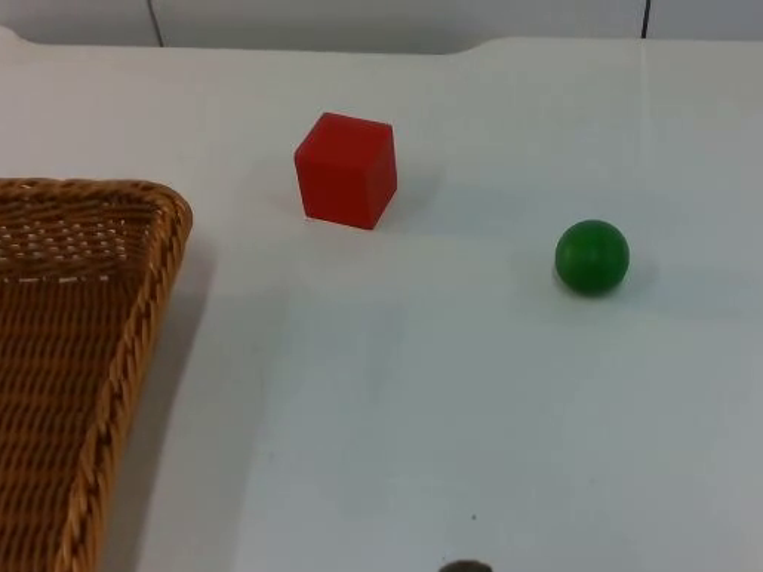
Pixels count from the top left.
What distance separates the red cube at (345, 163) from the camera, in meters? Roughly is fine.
0.55
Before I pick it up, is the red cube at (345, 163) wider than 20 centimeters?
No
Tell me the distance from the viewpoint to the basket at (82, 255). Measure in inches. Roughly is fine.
21
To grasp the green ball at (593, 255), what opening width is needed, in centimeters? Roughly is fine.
4
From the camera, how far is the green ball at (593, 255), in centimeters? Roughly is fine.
51
